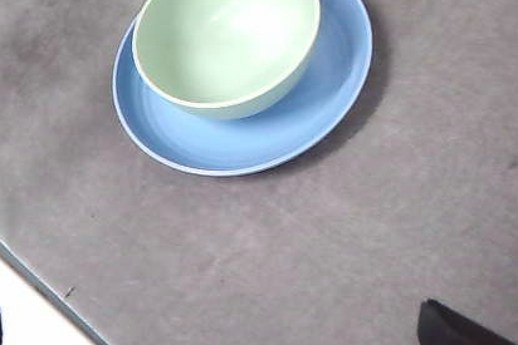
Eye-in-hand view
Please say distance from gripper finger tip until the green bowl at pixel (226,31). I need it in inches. Around 14.1 in.
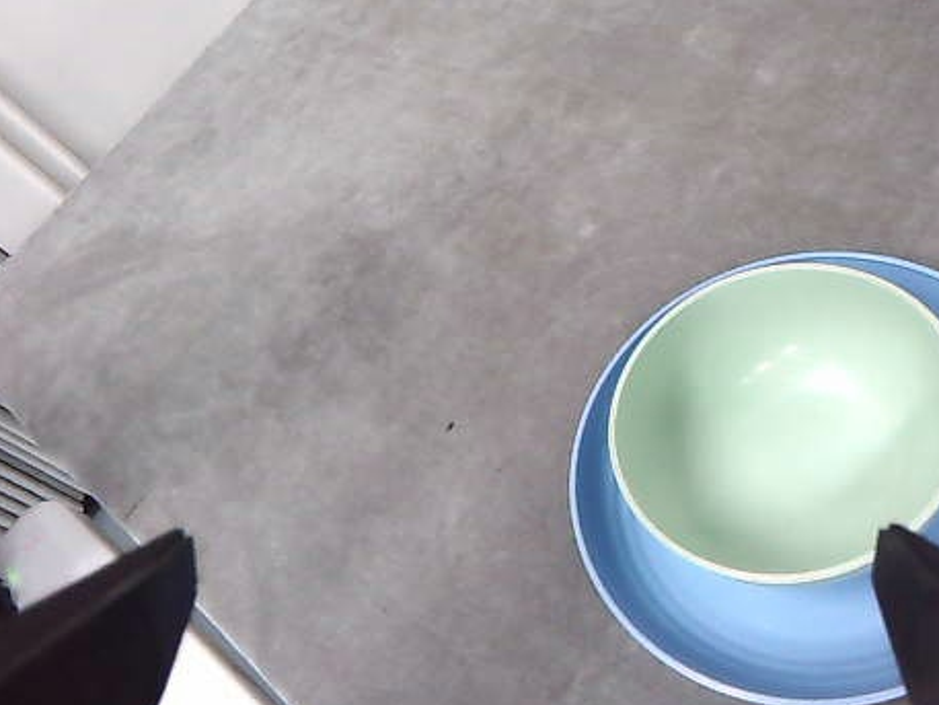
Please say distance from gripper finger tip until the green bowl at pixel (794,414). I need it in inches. Around 12.3 in.
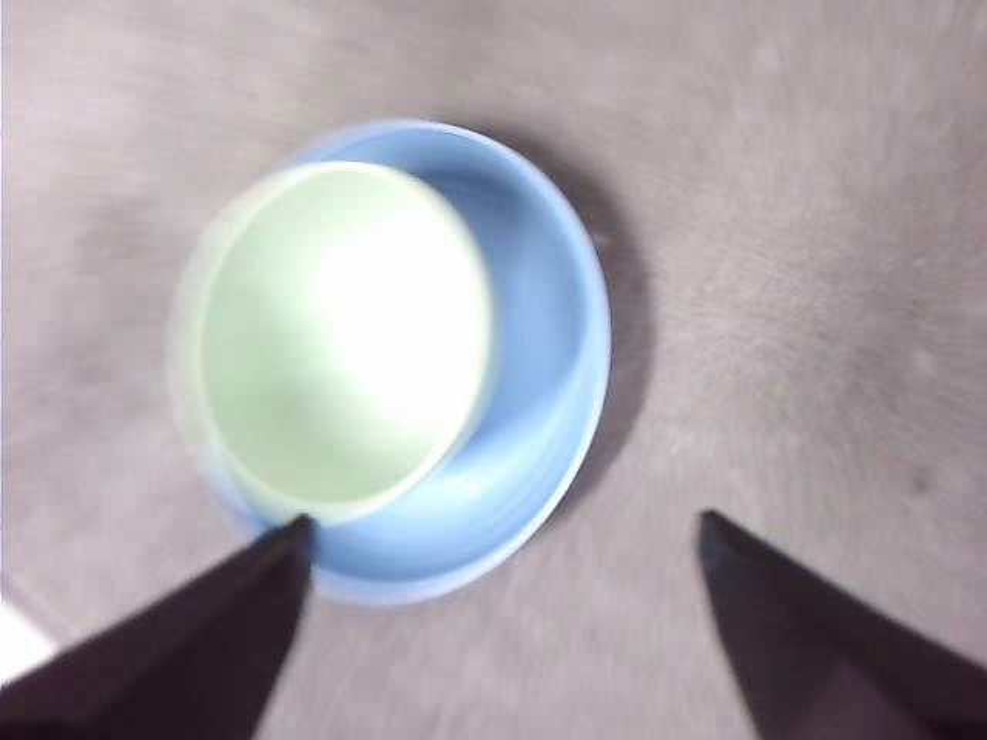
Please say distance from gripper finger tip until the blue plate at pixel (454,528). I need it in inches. Around 6.4 in.
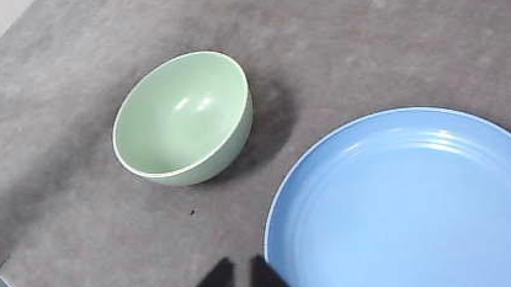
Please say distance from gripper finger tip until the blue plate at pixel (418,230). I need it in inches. Around 11.8 in.
